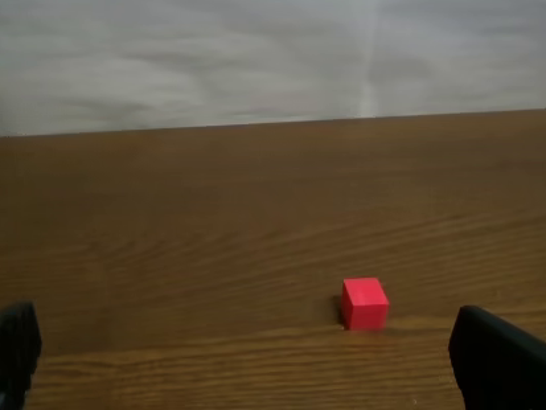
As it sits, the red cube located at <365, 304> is 0.027 meters tall.
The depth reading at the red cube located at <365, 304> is 0.304 meters.
